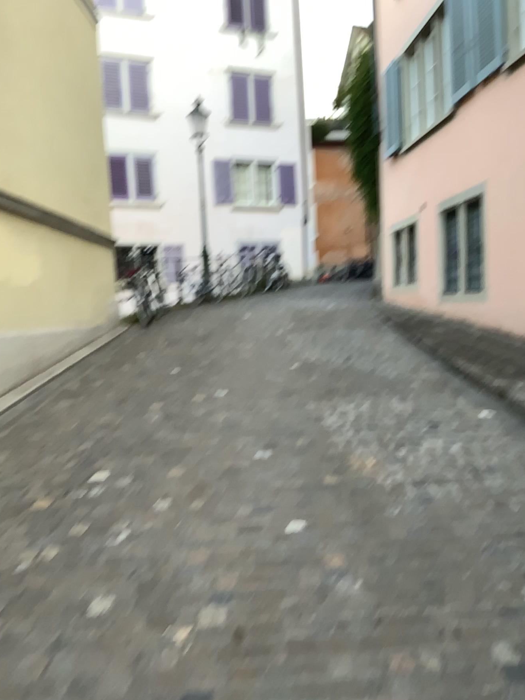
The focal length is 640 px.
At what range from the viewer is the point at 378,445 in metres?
4.03

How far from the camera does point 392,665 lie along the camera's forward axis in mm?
1990

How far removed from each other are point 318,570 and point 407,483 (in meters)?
1.05

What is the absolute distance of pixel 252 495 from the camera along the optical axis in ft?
10.7

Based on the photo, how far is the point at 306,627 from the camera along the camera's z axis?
2183 mm

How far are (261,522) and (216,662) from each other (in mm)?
979

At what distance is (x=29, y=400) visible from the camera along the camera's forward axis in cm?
482

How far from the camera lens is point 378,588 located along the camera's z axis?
2.41 meters

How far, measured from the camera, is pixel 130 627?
220 cm

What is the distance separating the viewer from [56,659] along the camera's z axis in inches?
80.7

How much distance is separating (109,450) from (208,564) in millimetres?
1499

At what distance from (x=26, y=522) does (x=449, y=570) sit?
190 centimetres

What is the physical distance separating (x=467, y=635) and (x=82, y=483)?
2.08 meters

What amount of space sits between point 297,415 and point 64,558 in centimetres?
230

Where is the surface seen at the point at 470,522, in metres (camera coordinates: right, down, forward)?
(0.94, 0.78, 2.91)

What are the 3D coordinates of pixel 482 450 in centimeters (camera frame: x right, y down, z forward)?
(130, 60, 380)

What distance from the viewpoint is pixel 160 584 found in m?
2.44

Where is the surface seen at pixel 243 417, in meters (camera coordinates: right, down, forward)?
(-0.13, 0.49, 4.59)
